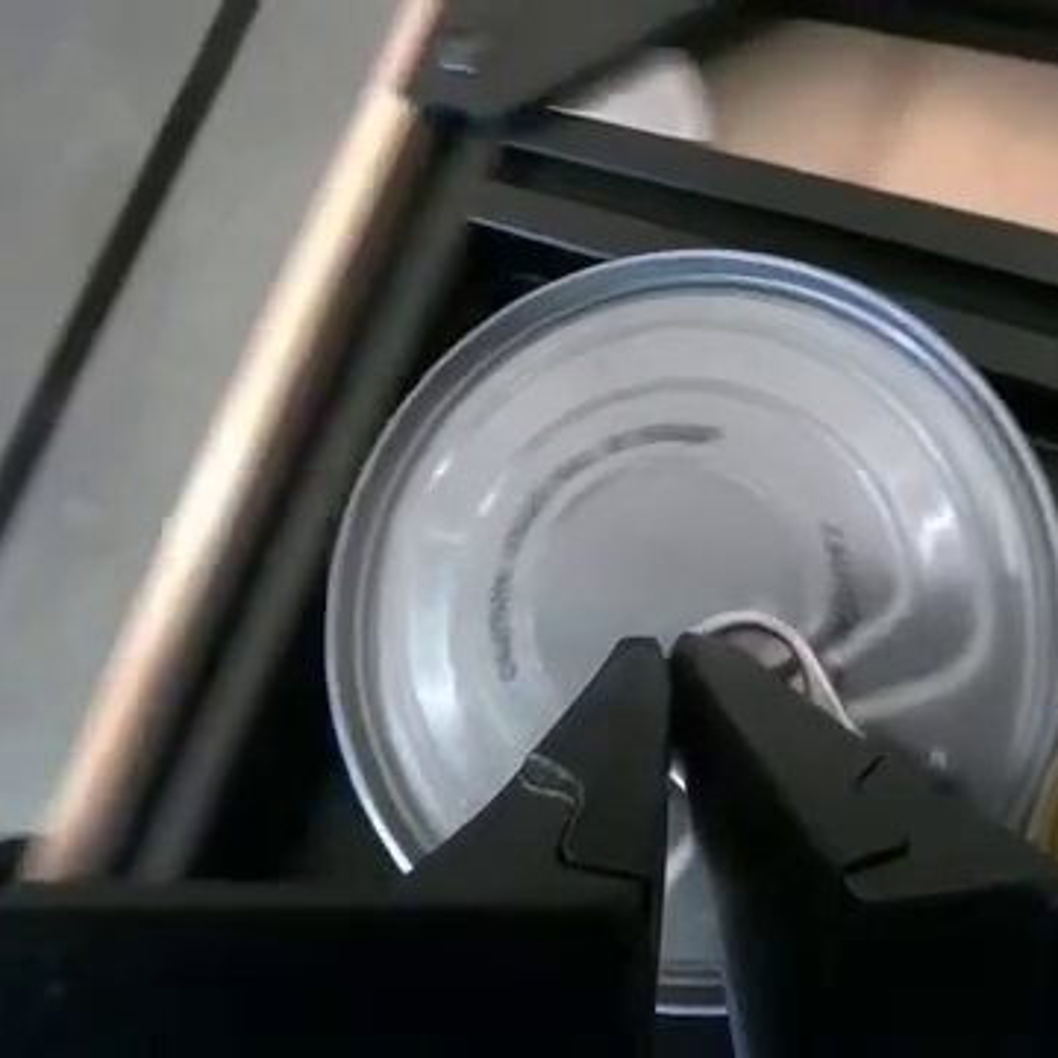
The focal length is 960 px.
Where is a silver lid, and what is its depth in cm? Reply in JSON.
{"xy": [703, 442], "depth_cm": 11.9}
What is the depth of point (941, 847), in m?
0.06
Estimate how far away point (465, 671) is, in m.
0.12
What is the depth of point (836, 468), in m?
0.12
